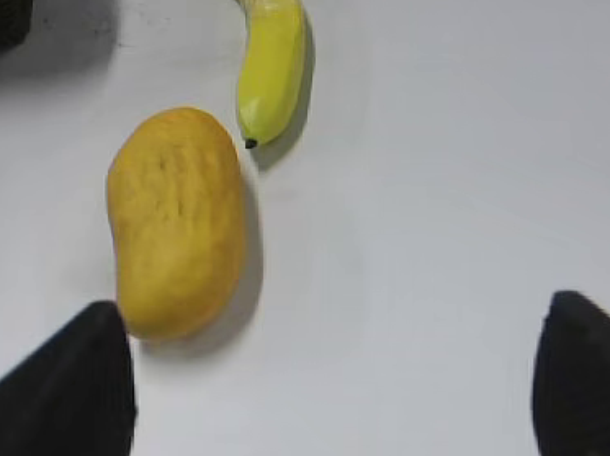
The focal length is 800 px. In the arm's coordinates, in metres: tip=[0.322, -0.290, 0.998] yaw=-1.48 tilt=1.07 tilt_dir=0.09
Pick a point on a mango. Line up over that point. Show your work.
Mango: pixel (174, 177)
Spot straight below the gripper: below the image
Error right in the image ≈ -0.066 m
Error up in the image ≈ 0.166 m
Image right, in the arm's axes = (cos(yaw), sin(yaw)) = (cos(-1.48), sin(-1.48)) = (0.091, -0.996)
Image up, in the arm's axes = (-sin(yaw), cos(yaw)) = (0.996, 0.091)
Move = error right · image right + error up · image up = -0.066 · (0.091, -0.996) + 0.166 · (0.996, 0.091) = (0.159, 0.081) m
Goal = tip + move = (0.322, -0.290) + (0.159, 0.081) = (0.481, -0.209) m
Distance to move = √(0.159² + 0.081²) = 0.178 m
Lined up before moving (within 0.02 m)? 0.178 ≥ 0.02, so no
